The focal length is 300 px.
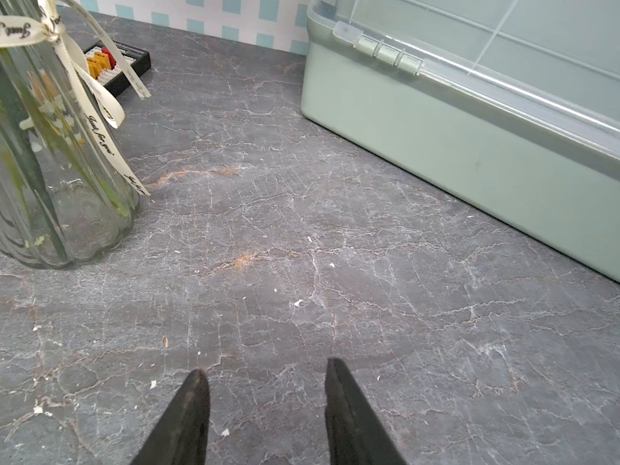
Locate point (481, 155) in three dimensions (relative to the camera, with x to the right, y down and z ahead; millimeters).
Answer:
(157, -68, 308)

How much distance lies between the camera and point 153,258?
0.226 metres

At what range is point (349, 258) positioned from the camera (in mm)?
279

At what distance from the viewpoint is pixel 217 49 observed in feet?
1.435

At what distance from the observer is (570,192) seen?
0.297 m

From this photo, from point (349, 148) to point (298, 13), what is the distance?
26.9cm

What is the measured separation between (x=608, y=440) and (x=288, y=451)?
0.751 feet

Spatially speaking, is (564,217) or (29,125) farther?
(564,217)

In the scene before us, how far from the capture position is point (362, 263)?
280mm

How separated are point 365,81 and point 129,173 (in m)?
0.236

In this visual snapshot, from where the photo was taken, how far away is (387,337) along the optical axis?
247 millimetres

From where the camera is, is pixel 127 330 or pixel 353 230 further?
pixel 353 230

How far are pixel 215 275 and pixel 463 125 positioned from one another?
254 mm

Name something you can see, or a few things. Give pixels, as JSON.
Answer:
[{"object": "clear ribbed vase", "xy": [28, 149]}]

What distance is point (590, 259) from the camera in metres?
0.337

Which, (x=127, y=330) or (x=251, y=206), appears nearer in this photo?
(x=127, y=330)

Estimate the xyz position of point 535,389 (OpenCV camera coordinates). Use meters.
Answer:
(0.164, 0.109, 0.257)

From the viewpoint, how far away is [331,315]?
24.3 centimetres
